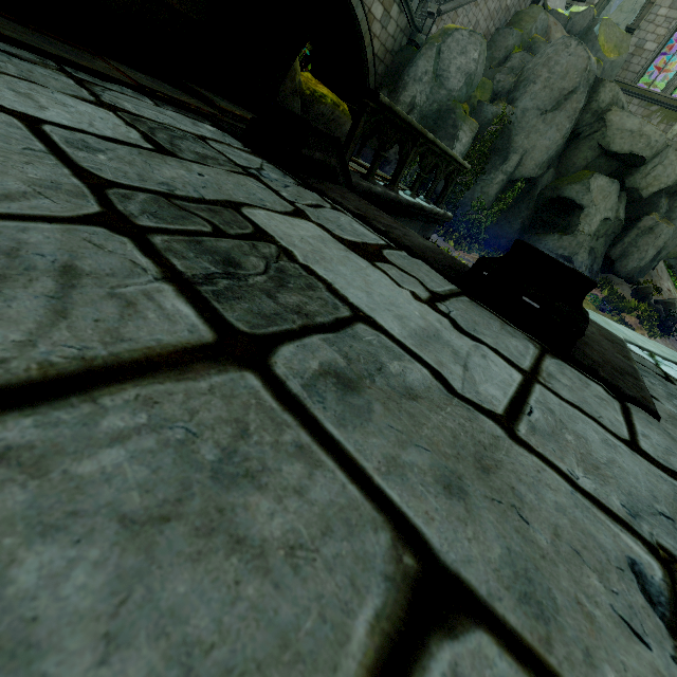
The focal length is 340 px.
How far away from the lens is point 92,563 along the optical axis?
358 mm

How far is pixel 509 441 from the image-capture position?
36.6 inches

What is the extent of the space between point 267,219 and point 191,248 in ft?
1.98

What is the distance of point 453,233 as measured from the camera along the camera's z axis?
49.1ft

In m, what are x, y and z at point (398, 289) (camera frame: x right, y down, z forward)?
(0.28, -0.23, 1.57)

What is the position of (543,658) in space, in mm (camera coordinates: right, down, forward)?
(293, 459, 485)

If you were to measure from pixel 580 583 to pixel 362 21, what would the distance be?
1622 cm

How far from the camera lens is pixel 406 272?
1.88m

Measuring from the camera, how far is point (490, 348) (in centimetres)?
145

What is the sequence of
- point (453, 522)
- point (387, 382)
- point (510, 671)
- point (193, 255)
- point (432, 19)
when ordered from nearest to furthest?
point (510, 671), point (453, 522), point (387, 382), point (193, 255), point (432, 19)

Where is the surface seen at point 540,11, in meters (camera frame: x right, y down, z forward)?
(10.86, -17.64, 18.23)

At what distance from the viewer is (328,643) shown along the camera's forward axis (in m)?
0.38

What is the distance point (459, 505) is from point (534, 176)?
17.9 meters

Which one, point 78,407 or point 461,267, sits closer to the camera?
point 78,407

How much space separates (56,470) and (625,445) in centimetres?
165

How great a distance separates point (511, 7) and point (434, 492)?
26.9 m

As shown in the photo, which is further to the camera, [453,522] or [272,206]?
[272,206]

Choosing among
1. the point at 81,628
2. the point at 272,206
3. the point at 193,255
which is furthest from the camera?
the point at 272,206

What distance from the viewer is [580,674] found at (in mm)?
490

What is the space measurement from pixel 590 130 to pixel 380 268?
58.3 ft

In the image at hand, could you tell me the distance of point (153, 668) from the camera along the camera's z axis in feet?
1.04

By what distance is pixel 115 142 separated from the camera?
151 cm
